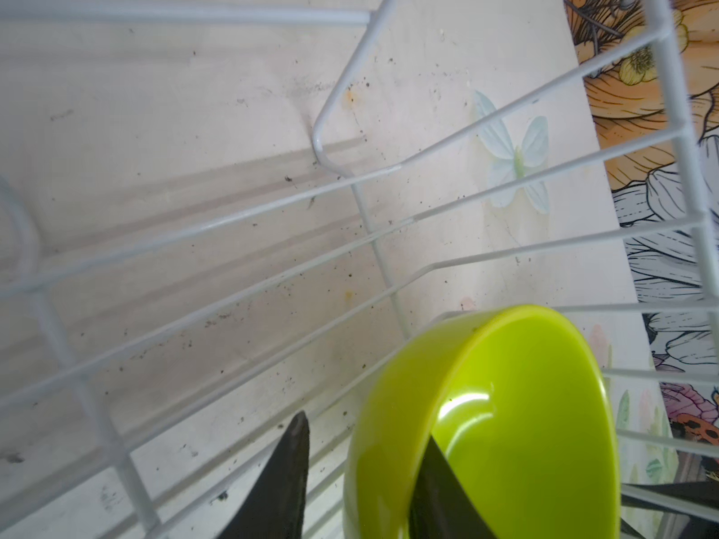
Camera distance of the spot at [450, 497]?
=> 6.5 cm
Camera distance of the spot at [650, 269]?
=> 40.8 cm
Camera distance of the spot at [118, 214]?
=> 11.0 cm
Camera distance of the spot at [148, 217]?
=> 11.5 cm
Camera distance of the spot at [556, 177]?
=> 27.8 cm
